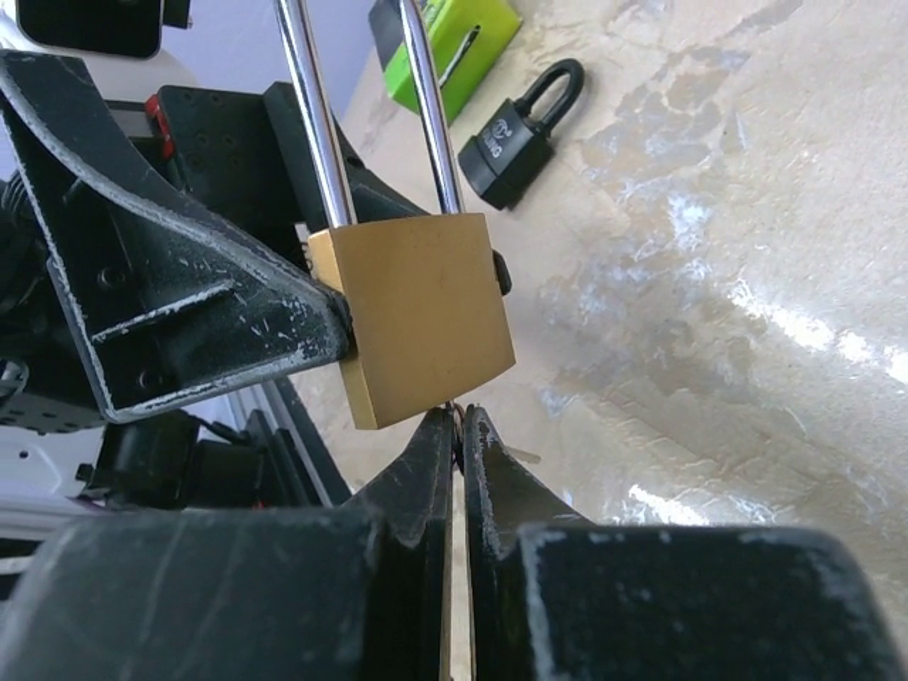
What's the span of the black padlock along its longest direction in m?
0.089 meters
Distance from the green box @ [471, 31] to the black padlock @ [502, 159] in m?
0.133 meters
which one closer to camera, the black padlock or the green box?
the black padlock
